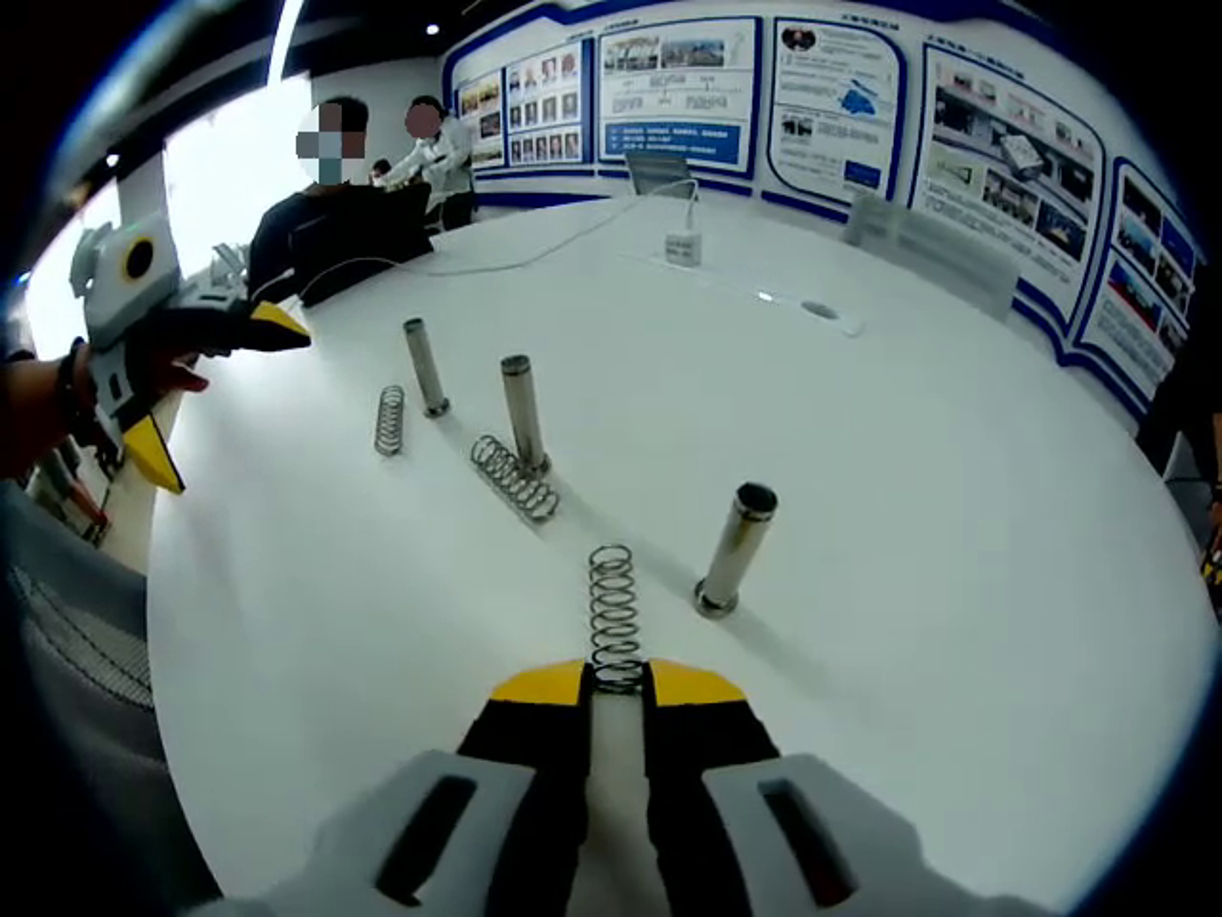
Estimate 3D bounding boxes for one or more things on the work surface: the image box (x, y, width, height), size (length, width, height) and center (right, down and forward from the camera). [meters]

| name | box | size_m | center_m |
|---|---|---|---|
| metal cylindrical pin | [695, 481, 84, 136] | [0.012, 0.011, 0.059] | [0.037, 0.032, 0.117] |

